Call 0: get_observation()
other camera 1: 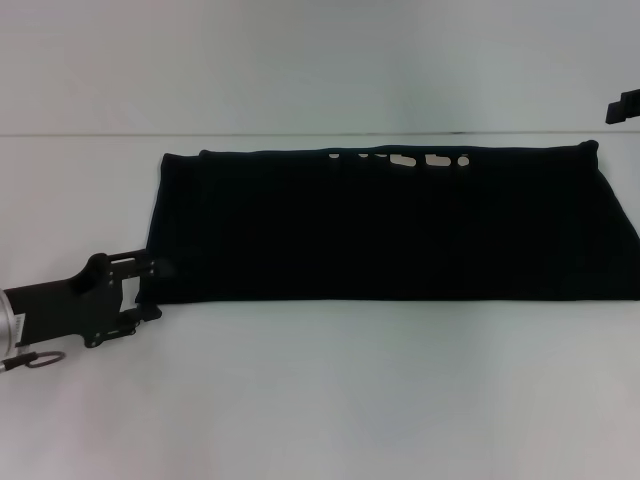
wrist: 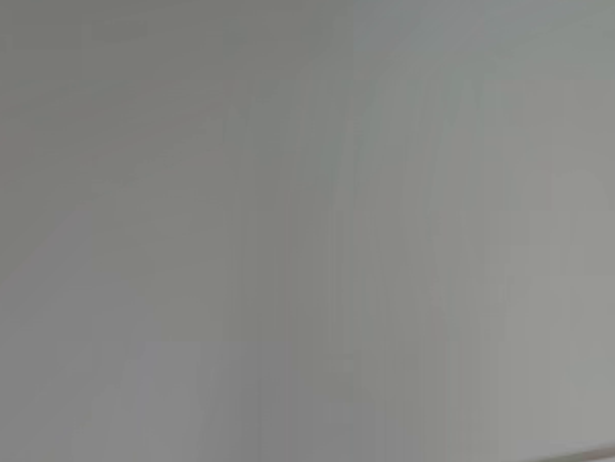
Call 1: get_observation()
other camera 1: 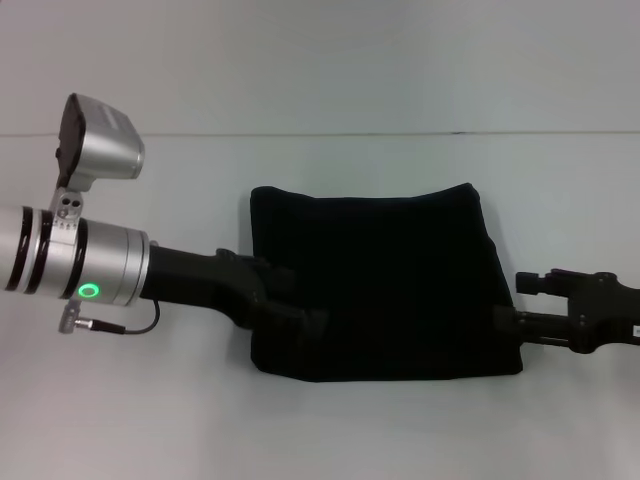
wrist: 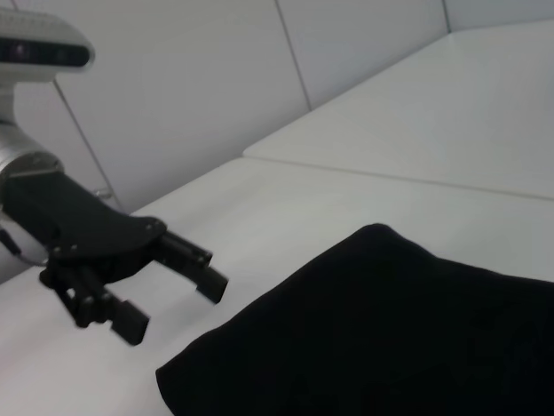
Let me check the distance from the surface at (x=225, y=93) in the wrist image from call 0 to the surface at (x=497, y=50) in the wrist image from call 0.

13.8 cm

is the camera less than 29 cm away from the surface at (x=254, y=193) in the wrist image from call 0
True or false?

false

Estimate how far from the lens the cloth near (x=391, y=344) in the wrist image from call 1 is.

36.6 cm.

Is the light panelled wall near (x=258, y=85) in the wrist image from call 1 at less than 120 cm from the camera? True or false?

true

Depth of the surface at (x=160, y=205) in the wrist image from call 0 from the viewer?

Depth: 55.9 cm.

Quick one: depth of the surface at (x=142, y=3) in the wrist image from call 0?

66.9 cm or so.

